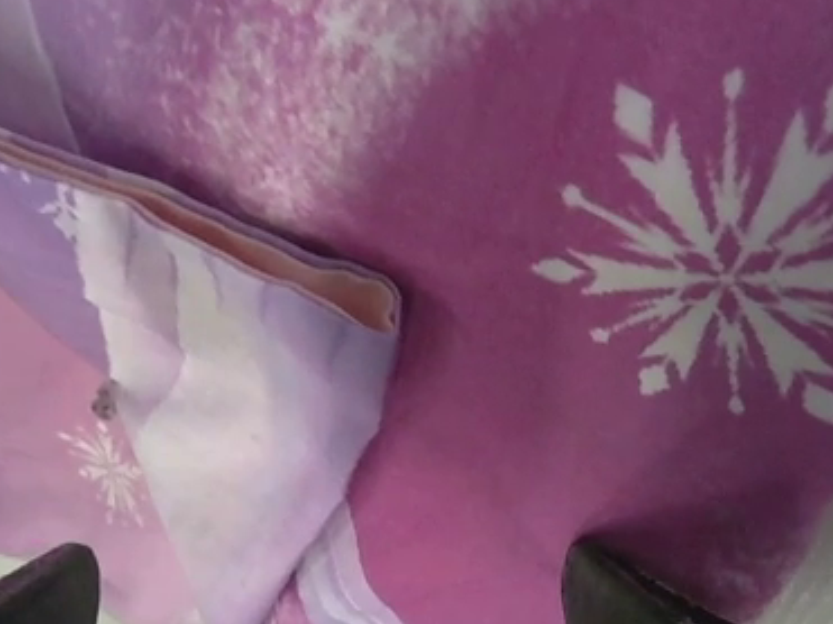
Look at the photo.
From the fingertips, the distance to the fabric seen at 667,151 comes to 0.083 m.
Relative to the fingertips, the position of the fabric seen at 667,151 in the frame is higher.
